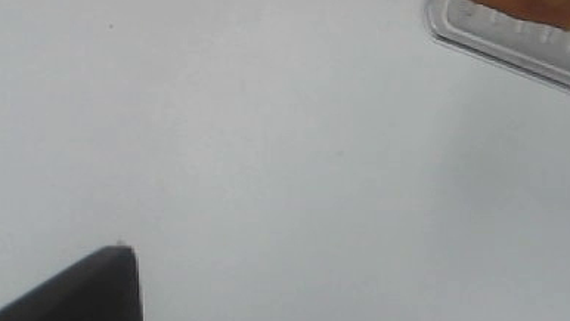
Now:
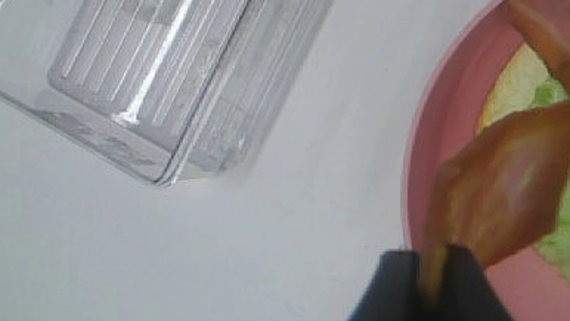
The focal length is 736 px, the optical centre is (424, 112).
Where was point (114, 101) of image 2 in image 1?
out of view
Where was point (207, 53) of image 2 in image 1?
out of view
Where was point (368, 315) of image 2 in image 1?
on the gripper
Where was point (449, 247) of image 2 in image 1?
on the gripper
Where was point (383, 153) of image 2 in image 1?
out of view
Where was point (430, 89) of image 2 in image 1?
out of view
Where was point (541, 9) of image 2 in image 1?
out of view
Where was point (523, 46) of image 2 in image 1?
out of view
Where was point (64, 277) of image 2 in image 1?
out of view
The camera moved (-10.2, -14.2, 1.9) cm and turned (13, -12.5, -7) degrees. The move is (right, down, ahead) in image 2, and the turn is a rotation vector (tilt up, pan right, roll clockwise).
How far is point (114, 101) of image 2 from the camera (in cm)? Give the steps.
Same point in image 1: out of view, so can't triangulate
Depth ≈ 38.2 cm
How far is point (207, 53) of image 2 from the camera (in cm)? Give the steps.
Same point in image 1: out of view, so can't triangulate
Depth ≈ 37.1 cm
